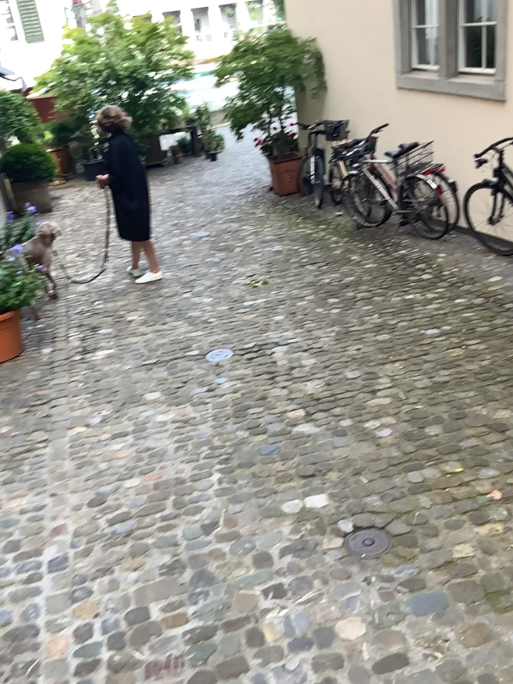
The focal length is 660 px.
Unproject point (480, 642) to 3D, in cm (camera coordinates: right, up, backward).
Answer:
(70, -95, -209)

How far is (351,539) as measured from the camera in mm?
2631

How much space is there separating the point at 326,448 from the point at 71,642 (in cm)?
147

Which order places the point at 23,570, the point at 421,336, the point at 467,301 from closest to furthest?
the point at 23,570 → the point at 421,336 → the point at 467,301

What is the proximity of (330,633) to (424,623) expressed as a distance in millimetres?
310

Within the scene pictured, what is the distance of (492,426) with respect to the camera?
325 cm

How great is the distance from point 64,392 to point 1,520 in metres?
1.29

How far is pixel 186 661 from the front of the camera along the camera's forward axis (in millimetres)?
2191

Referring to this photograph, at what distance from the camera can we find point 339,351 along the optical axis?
14.1 ft

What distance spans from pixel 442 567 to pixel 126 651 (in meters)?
1.15

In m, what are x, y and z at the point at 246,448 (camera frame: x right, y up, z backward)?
(-0.05, -0.54, -3.39)

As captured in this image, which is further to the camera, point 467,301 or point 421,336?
point 467,301

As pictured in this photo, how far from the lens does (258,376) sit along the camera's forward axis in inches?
162

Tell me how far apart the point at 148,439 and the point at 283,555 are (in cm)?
123

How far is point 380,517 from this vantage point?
8.97ft

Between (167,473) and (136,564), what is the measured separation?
0.64 meters

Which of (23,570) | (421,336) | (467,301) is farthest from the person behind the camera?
(467,301)

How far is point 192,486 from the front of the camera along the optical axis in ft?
10.2

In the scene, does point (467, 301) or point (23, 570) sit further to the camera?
point (467, 301)

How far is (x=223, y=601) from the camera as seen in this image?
241 centimetres

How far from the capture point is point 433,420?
3.38 metres

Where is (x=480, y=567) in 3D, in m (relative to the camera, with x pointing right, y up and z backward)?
(0.80, -0.81, -2.39)
